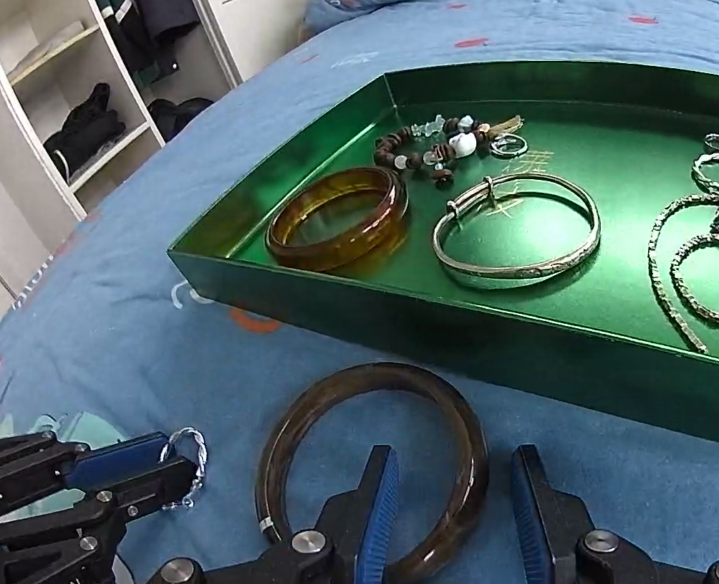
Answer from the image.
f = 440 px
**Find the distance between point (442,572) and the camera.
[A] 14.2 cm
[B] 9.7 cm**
B

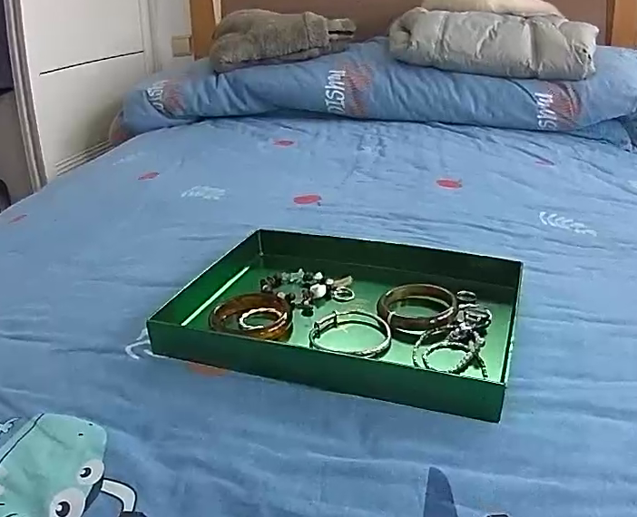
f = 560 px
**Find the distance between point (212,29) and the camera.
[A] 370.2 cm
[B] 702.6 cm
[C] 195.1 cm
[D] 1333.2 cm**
C

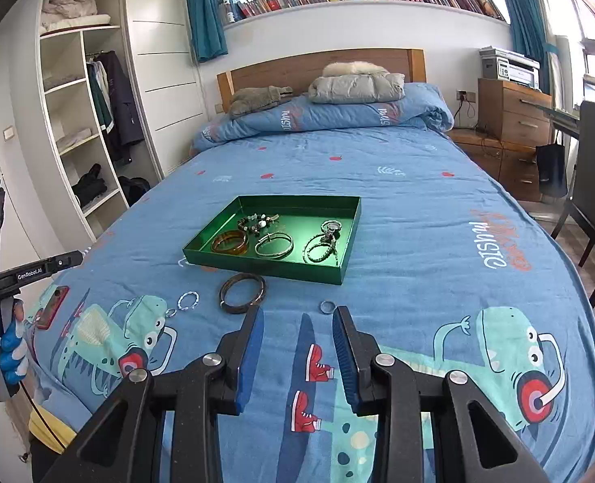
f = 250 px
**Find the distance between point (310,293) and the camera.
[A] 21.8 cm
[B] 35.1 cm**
B

